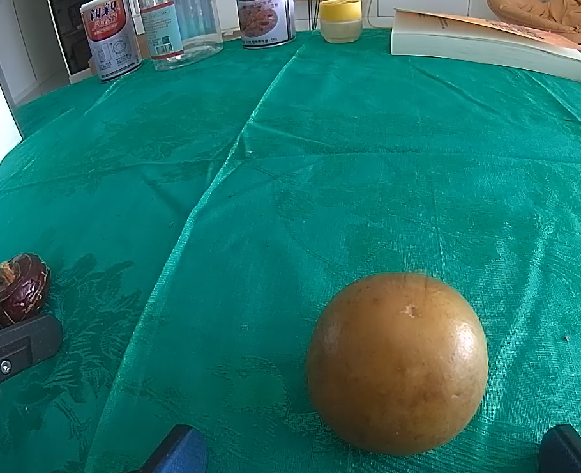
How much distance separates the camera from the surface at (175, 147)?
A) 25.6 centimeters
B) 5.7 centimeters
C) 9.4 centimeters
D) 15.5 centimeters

A)

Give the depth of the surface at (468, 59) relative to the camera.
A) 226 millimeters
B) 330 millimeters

B)

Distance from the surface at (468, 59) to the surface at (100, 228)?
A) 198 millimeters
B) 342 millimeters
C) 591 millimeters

B)

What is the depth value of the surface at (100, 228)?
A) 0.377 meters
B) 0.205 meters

B)

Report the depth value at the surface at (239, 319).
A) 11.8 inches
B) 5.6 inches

B)

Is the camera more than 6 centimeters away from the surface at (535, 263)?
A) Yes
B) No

A)

